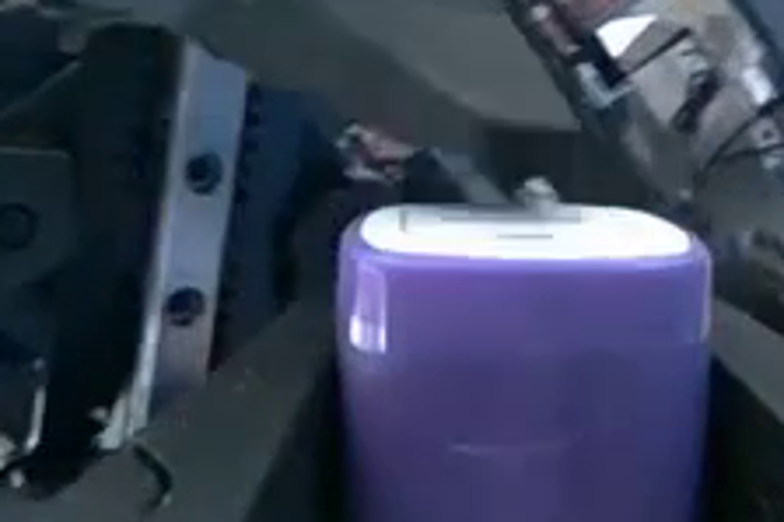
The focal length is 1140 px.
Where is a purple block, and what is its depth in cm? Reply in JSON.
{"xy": [526, 422], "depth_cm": 8.4}
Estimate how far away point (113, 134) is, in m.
0.17
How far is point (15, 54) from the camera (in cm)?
17.6
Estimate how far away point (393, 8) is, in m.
0.12
